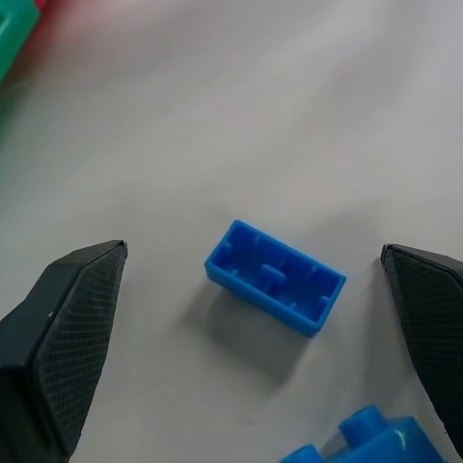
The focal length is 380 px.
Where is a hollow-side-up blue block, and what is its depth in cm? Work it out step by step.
Position in the image: (290, 285)
Opposite edges: (218, 245), (330, 308)
Apparent span = sqrt((330 - 218)^2 + (308 - 245)^2) = 129 px
Physical span ≈ 3.1 cm
Depth = focal length * physical span / apparent span = 380 * 3.1 / 129 = 9.1 cm
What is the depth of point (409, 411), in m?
0.090
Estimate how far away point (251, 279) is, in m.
0.098
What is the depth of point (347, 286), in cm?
10.3
